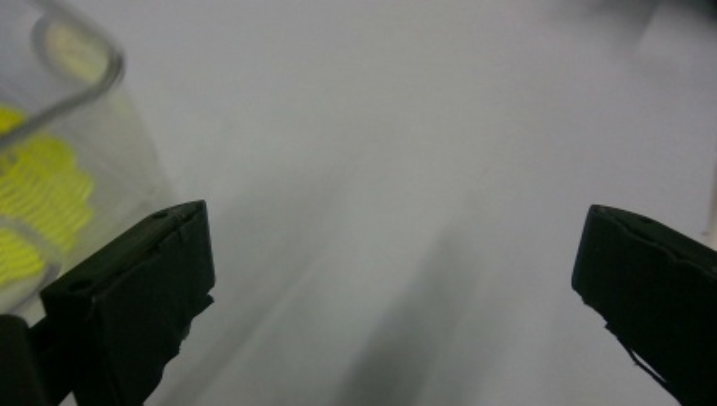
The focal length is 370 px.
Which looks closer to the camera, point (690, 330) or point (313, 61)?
point (690, 330)

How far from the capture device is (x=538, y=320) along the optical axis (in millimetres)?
148

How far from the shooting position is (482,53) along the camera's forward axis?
0.759 ft

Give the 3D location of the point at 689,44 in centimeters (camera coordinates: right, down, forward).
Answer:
(25.6, -12.3, 28.3)

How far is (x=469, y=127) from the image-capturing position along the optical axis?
195 millimetres

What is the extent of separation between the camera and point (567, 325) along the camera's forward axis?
14.9cm

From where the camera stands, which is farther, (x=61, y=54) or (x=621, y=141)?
(x=621, y=141)

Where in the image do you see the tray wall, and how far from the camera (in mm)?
[80, 80], 164 mm

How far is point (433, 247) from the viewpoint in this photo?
0.156 meters

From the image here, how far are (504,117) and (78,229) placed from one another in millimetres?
205

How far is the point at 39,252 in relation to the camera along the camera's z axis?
0.400 ft

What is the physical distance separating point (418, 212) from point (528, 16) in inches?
7.76

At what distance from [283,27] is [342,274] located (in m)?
0.148

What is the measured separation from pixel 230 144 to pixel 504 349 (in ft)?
0.461

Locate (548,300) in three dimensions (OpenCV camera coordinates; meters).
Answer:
(0.080, 0.041, 0.153)

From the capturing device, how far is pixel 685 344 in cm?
6.4

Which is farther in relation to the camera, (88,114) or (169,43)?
(169,43)

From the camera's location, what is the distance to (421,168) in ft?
0.577
